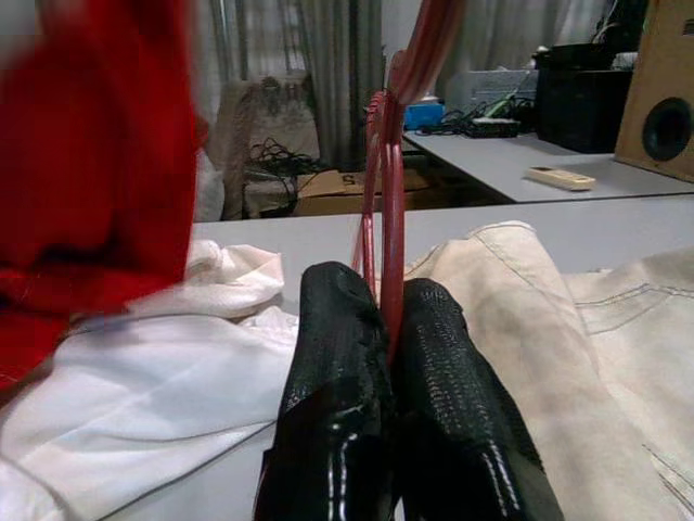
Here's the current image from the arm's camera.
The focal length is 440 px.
### Of the point at (589,350) and the point at (388,249), which is a longer way from the camera?
That's the point at (589,350).

### Tell me the distance from the viewpoint to the point at (213,458). Use centimeters.
Its depth is about 25.5 centimeters.

### How far away does the point at (361,290) sit from the point where this was shot? Use centimeters.
Depth: 8.0 centimeters.

### What's the z-distance of the point at (550,346) from the camera? Use centimeters.
I'd say 22.6 centimeters.

### How far is the point at (361,290) to the point at (589,350)? Use centimeters.
Roughly 21.2 centimeters in a straight line.

### Judging from the image, how far is the point at (532,384) from the point at (550,346)? Use centimeters.
About 2.7 centimeters apart.

### From this vantage point, how far off is the point at (532,384)? Use centimeters.
I'd say 20.9 centimeters.

